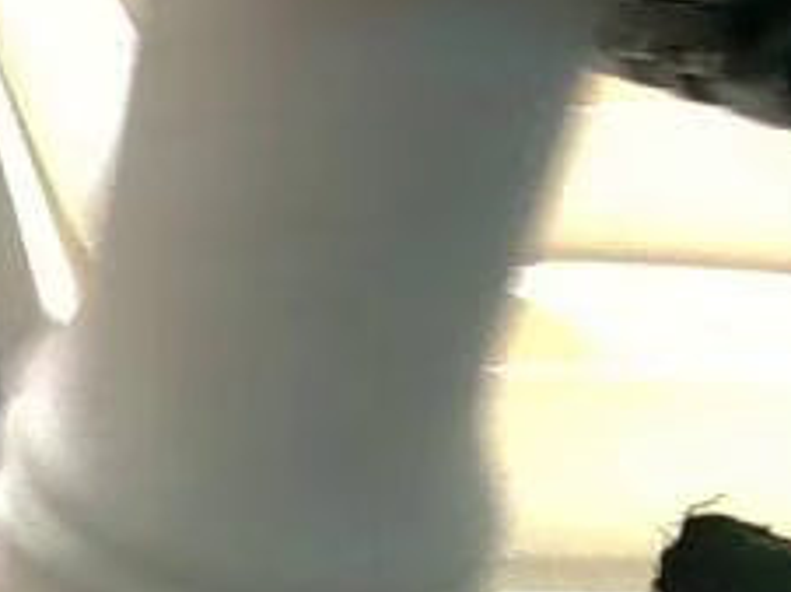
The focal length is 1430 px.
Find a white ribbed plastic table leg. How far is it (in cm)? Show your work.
Pixel: (208, 572)
Edge pixels: (21, 381), (485, 475)
Apparent span = sqrt((485 - 21)^2 + (475 - 381)^2) = 473 px
Physical span: about 4.1 cm
Depth = focal length * physical span / apparent span = 1430 * 4.1 / 473 = 12.4 cm
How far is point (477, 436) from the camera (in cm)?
12.3
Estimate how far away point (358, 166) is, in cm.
10.2
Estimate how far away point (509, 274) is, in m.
0.114
